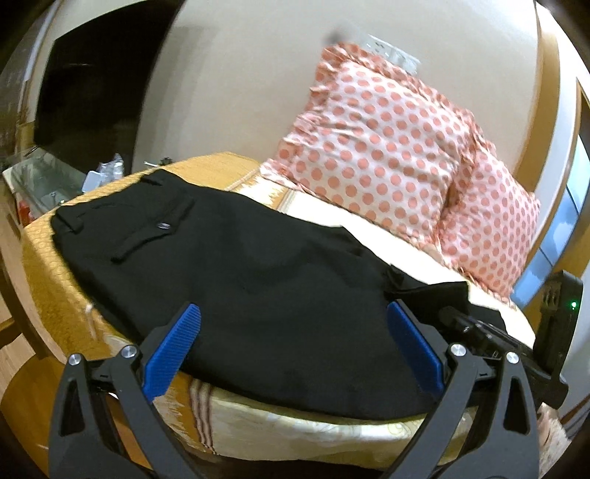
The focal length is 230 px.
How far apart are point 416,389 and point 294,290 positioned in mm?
153

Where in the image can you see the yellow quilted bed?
(48,287)

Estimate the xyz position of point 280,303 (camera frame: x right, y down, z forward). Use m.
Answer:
(-0.012, 0.052, 0.187)

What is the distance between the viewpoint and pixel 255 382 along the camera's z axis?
115mm

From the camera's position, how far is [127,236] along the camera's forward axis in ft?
0.521

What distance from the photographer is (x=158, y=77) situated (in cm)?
56.0

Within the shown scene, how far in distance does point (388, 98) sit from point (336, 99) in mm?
136

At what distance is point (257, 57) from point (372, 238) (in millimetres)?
625

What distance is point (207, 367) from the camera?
0.361ft

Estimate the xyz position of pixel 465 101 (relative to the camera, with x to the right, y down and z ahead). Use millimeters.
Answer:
(540, -441, 460)

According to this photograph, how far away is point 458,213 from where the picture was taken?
54.3 centimetres

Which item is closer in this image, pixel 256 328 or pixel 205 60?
pixel 256 328

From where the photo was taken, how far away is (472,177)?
19.97 inches

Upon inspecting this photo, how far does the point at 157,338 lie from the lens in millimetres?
72

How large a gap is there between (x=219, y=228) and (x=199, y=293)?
88 mm

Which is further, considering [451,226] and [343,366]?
[451,226]

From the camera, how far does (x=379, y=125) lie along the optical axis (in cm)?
47.5

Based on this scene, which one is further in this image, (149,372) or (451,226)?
(451,226)
